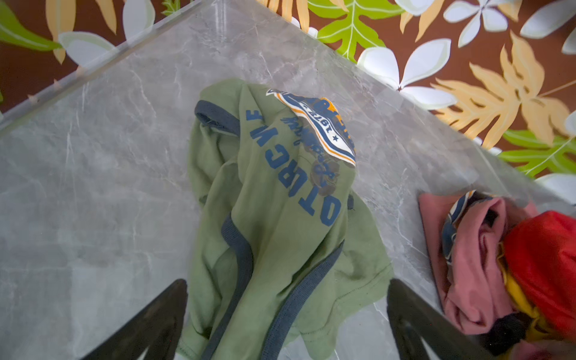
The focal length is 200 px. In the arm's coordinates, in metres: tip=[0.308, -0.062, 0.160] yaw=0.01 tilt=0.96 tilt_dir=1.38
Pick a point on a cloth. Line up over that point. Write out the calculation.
Cloth: at (280, 279)
Spot straight below the gripper: (254, 291)
Error right in the image ≈ 0.023 m
Error up in the image ≈ 0.009 m
Image right, in the arm's axes = (cos(yaw), sin(yaw)) = (cos(0.01), sin(0.01)) = (1.000, 0.010)
Image up, in the arm's axes = (-sin(yaw), cos(yaw)) = (-0.010, 1.000)
Move = error right × image right + error up × image up = 0.023 × (1.000, 0.010) + 0.009 × (-0.010, 1.000) = (0.023, 0.009) m
New position = tip + move = (0.308, -0.062) + (0.023, 0.009) = (0.331, -0.053) m
Distance to move = √(0.023² + 0.009²) = 0.025 m
Lined up to begin with (within 0.02 m)? 0.025 ≥ 0.02, so no
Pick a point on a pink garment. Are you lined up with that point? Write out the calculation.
Pink garment: at (475, 299)
Spot straight below the gripper: (254, 291)
Error right in the image ≈ 0.256 m
Error up in the image ≈ -0.011 m
Image right, in the arm's axes = (cos(yaw), sin(yaw)) = (cos(0.01), sin(0.01)) = (1.000, 0.010)
Image up, in the arm's axes = (-sin(yaw), cos(yaw)) = (-0.010, 1.000)
Move = error right × image right + error up × image up = 0.256 × (1.000, 0.010) + (-0.011) × (-0.010, 1.000) = (0.256, -0.008) m
New position = tip + move = (0.308, -0.062) + (0.256, -0.008) = (0.564, -0.070) m
Distance to move = √(0.256² + (-0.008)²) = 0.256 m
Lined up (within 0.02 m)? 0.256 ≥ 0.02, so no
